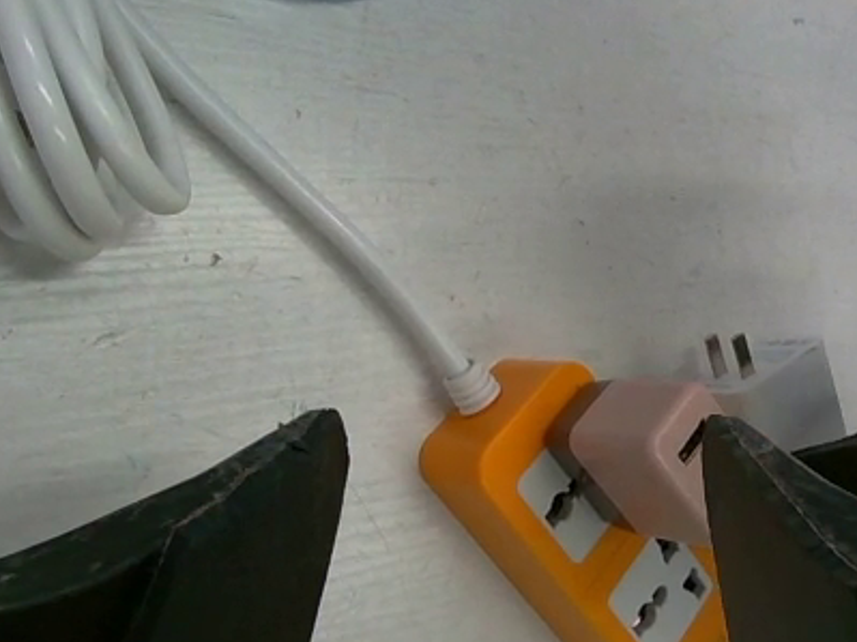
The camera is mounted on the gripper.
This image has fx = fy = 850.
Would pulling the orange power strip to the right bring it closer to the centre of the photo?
no

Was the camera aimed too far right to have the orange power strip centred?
no

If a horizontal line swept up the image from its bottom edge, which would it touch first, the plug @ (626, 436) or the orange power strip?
the orange power strip

